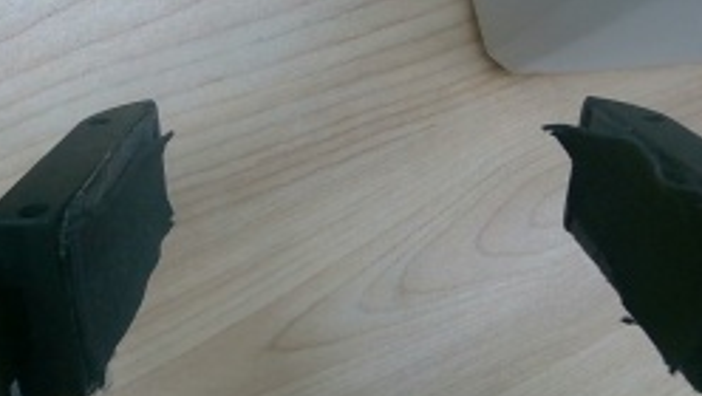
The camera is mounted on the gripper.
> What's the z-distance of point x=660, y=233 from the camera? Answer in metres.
About 0.087 m.
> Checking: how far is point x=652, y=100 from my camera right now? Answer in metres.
Roughly 0.228 m from the viewpoint.
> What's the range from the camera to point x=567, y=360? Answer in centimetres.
Estimated at 21.7 cm.
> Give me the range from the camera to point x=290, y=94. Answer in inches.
Roughly 7.9 in.
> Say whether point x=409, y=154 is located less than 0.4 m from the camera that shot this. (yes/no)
Yes.
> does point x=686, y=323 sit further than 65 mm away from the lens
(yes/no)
Yes.
